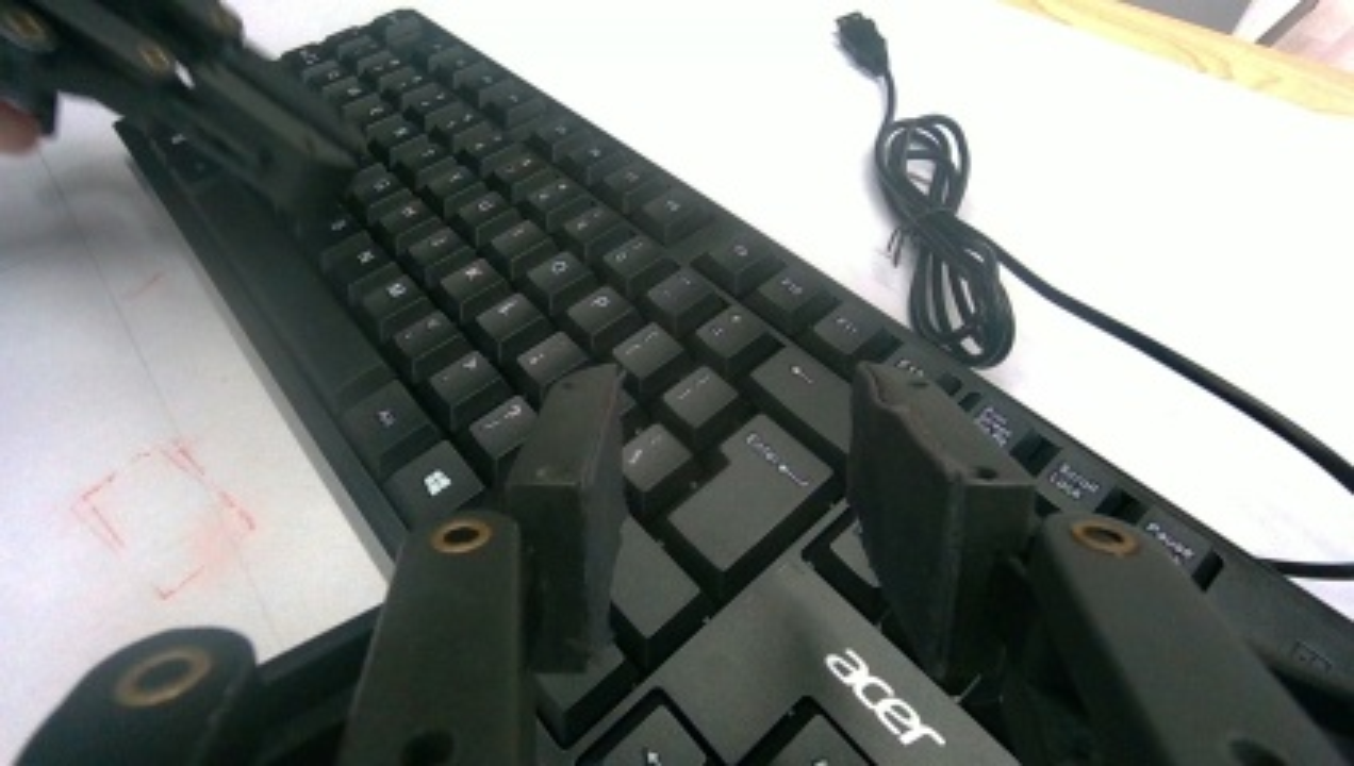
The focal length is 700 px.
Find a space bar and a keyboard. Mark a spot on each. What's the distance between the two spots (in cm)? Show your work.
Space bar: pixel (346, 371), depth ≈ 17.1 cm
Keyboard: pixel (515, 260), depth ≈ 19.2 cm
Offset in the image plane ≈ 4.9 cm
Depth offset = 19.2 - 17.1 = 2.1 cm
Distance = sqrt(offset in the image plane^2 + depth offset^2) = sqrt(4.9^2 + 2.1^2) = 5.3 cm
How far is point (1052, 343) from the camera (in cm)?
19.6
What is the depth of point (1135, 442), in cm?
17.5
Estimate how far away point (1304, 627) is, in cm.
12.3
